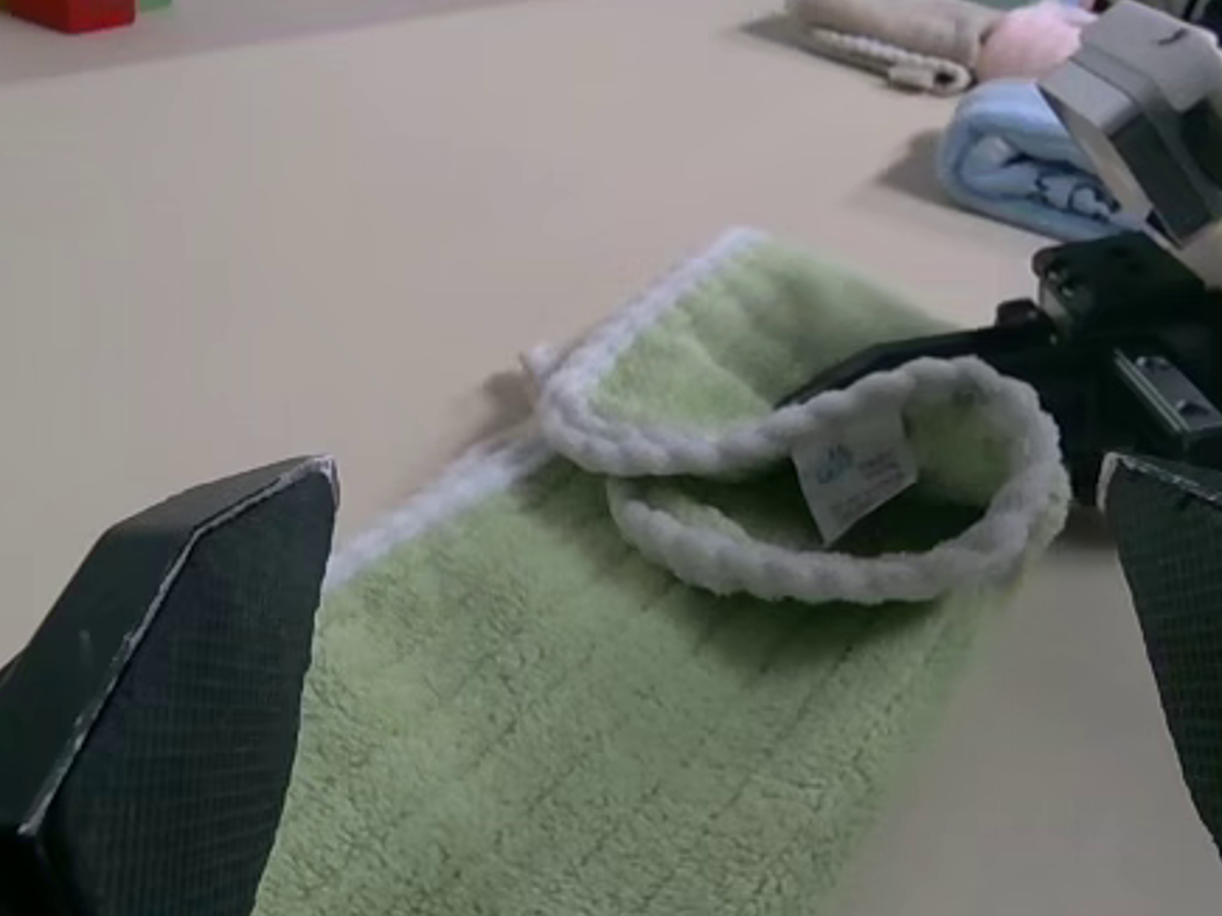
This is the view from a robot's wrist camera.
the small white sewn-in tag at pixel (858, 465) real width - 25 millimeters
the towel at pixel (877, 21) distance from viewpoint - 699 millimeters
depth at the small white sewn-in tag at pixel (858, 465) - 239 millimeters
real distance the towel at pixel (877, 21) to the small white sewn-in tag at pixel (858, 465) - 540 millimeters
